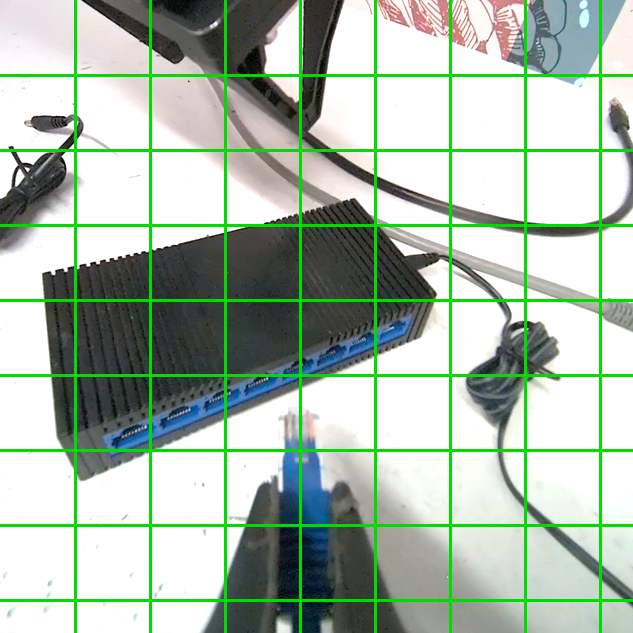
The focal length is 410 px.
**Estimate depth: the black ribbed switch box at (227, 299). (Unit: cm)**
15.8 cm

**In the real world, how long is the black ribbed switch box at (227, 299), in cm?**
13.9 cm

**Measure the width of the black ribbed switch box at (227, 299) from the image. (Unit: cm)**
6.9 cm

